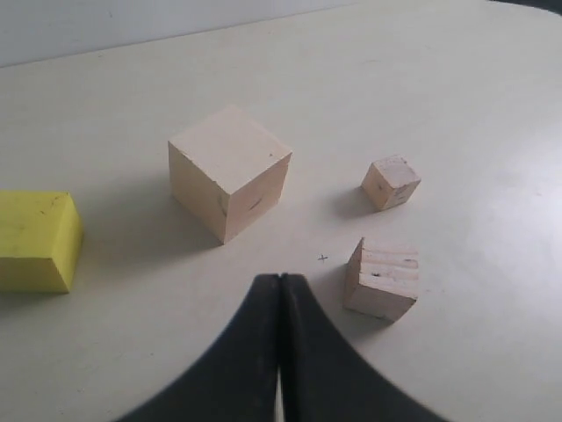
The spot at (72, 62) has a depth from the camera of 53.7 cm.
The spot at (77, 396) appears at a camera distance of 31.6 cm.
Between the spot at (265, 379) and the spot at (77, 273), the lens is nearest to the spot at (265, 379).
